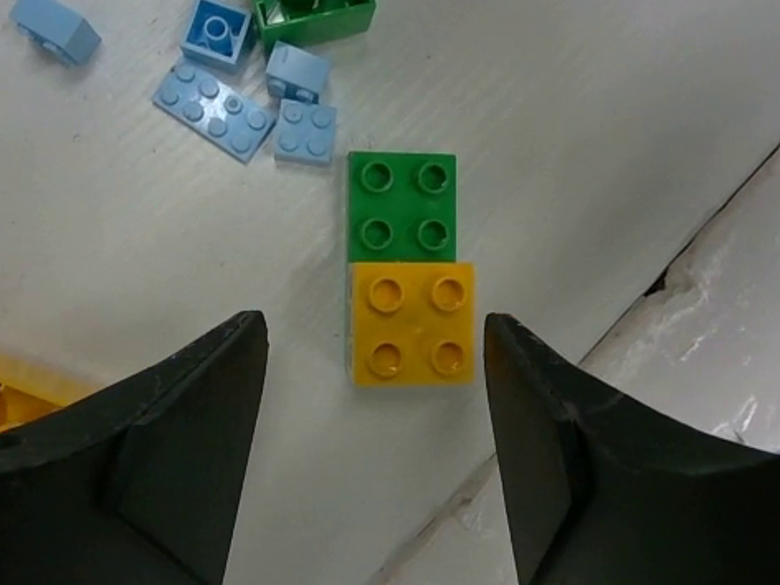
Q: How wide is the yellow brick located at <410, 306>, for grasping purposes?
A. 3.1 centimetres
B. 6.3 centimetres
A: A
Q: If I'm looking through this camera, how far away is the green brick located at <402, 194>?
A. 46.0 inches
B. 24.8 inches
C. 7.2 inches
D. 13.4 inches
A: C
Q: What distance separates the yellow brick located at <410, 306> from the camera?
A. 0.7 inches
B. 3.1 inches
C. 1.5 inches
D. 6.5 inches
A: D
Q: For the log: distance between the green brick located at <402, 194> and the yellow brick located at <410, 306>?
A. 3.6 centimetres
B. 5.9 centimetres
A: A
